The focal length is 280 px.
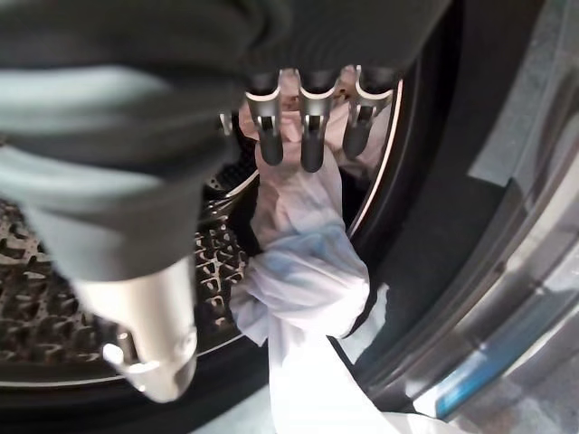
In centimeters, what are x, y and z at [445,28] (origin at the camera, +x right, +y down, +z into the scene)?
(9.1, -10.9, 15.4)

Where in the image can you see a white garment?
(302, 279)

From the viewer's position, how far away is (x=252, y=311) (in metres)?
0.247

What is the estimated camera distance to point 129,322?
70mm

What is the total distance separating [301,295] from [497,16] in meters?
0.181

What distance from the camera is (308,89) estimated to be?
0.432ft

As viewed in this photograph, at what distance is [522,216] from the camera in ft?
0.440

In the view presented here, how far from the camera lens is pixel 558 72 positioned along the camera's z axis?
10.6 centimetres

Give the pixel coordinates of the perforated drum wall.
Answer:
(55,298)

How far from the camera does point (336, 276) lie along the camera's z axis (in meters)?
0.198

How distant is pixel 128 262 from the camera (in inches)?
2.41

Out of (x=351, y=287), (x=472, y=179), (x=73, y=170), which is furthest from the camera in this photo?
(x=351, y=287)

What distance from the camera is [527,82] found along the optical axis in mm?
118

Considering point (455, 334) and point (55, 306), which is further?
point (55, 306)

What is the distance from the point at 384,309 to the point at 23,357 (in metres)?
0.310

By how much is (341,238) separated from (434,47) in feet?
0.438

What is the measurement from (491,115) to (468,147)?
20mm

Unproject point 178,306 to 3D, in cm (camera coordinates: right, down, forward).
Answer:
(-2.6, 2.0, 7.6)

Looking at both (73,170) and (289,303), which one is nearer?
(73,170)
